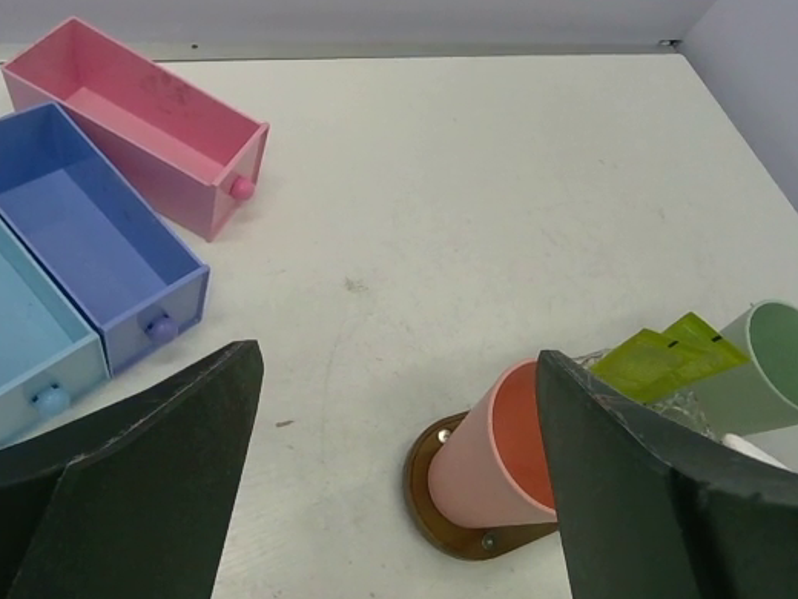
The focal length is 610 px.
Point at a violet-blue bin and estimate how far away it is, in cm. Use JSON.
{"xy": [131, 275], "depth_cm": 43.8}
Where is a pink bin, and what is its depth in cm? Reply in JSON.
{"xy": [181, 146], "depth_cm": 49.8}
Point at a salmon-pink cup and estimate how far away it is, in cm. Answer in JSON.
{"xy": [488, 472], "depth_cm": 31.2}
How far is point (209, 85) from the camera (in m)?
0.551
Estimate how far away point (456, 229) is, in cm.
56.8
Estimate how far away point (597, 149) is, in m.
0.697
